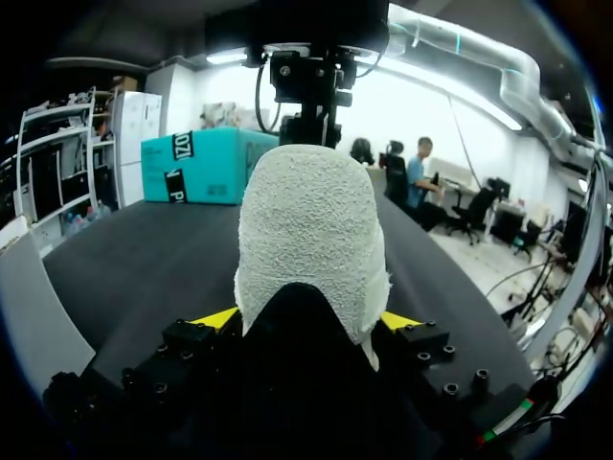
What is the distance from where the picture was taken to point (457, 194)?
277.8cm

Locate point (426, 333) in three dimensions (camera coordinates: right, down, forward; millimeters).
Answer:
(50, 41, 68)

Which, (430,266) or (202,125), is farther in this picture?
(202,125)

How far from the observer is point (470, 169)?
2734 millimetres

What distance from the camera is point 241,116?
8.685 ft

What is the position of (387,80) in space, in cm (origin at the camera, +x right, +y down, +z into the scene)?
(127.5, -251.0, 235.7)

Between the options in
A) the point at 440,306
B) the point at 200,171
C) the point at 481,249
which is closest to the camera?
the point at 440,306

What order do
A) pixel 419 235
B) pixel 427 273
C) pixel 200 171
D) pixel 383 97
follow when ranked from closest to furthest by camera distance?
pixel 427 273 < pixel 419 235 < pixel 200 171 < pixel 383 97

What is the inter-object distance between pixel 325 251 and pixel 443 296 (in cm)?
17.5

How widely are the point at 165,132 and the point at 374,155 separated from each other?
340.2 centimetres

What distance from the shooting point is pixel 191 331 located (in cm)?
6.7

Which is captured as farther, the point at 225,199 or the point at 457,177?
the point at 457,177

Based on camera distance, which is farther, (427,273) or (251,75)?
(251,75)

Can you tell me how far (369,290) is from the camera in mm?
87

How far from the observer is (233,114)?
2782 mm

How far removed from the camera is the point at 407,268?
22.2 cm

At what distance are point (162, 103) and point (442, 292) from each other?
12.434ft

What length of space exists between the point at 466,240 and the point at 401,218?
312.7 centimetres

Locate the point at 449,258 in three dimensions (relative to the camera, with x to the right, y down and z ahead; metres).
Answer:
(0.219, 0.035, 0.258)

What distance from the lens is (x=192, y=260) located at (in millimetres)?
199

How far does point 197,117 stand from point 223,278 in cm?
388.6

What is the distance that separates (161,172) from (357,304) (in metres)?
0.485

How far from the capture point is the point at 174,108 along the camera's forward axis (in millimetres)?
2321
